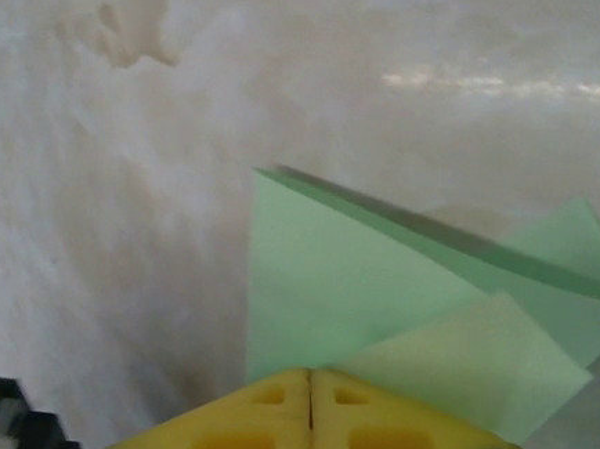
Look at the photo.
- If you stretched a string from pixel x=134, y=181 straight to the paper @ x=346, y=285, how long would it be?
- About 9.3 centimeters
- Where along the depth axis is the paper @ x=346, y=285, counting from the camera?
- About 11.4 centimeters
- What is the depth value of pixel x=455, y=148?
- About 9.5 centimeters
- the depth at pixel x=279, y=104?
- About 12.3 centimeters
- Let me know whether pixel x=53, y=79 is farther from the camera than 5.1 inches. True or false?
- True
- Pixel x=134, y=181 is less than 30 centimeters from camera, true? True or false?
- True
